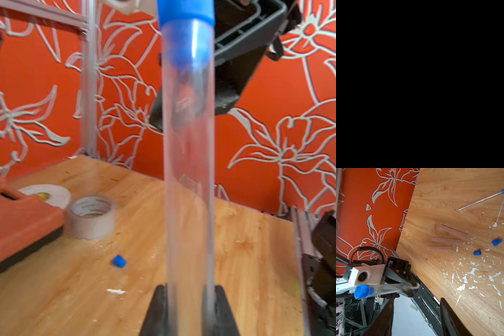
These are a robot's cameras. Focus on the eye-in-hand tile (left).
d(the spot at (270, 195), the spot at (277, 120)) (metres):
0.223
which farther the spot at (80, 108) vs the spot at (21, 181):
spot at (80, 108)
distance camera to the spot at (63, 191) (metres):
0.622
the spot at (269, 157) observed depth (metres):
0.679
the spot at (270, 195) depth value (metres):
0.711
